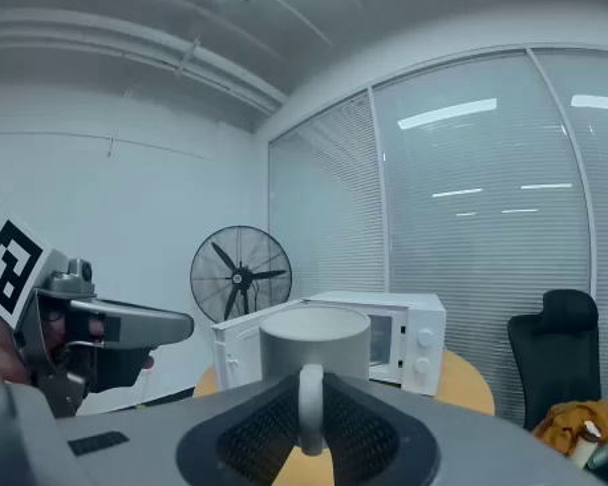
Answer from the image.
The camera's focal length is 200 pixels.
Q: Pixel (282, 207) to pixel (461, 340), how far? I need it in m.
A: ~1.618 metres
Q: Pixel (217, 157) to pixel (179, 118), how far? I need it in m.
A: ~0.522 metres
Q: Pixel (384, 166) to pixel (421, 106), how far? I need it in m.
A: ~0.456 metres
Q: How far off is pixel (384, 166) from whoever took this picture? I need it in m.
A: ~1.177 metres
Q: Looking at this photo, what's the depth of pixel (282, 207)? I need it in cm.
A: ~177.8 centimetres
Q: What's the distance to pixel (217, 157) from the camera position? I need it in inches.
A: ~72.7 inches
